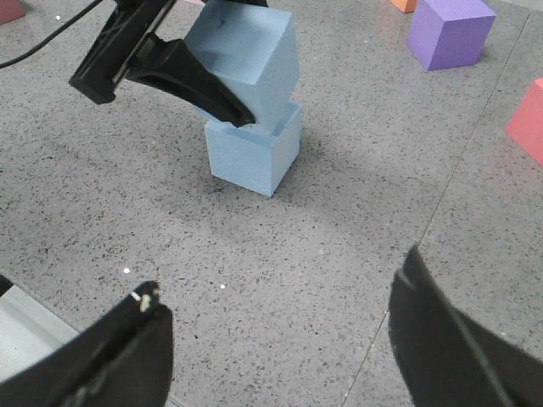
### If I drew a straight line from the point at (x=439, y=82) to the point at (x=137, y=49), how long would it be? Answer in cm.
Roughly 34.6 centimeters.

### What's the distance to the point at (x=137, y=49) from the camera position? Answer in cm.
Estimated at 23.7 centimeters.

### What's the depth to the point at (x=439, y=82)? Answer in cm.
Looks like 46.1 centimeters.

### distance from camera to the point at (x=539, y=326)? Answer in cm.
That's 28.9 centimeters.

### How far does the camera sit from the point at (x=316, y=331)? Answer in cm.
Roughly 28.5 centimeters.

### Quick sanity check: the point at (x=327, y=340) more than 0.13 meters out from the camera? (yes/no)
Yes.

